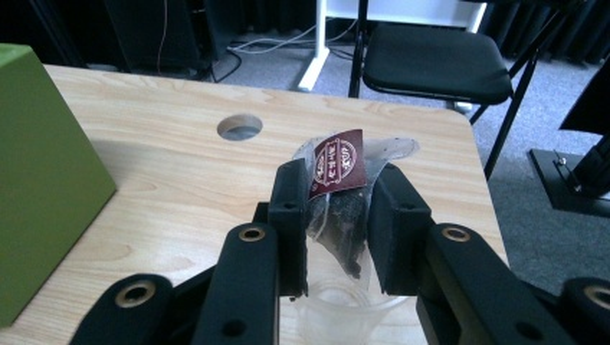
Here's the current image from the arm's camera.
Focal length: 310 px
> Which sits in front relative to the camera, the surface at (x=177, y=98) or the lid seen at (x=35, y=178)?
the lid seen at (x=35, y=178)
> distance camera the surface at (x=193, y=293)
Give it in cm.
around 6.4 cm
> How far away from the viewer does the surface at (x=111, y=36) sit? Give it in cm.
around 126.8 cm
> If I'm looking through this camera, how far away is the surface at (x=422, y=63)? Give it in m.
around 0.816 m
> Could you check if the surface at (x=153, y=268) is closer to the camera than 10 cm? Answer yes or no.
no
